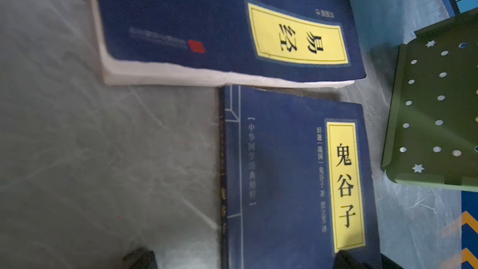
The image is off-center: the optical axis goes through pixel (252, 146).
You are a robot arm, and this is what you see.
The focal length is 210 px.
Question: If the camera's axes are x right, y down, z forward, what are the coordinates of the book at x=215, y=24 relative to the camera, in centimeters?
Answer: (-1.5, -5.5, 10.2)

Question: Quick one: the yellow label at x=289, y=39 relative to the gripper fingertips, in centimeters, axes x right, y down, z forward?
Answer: (3.0, -11.6, 4.3)

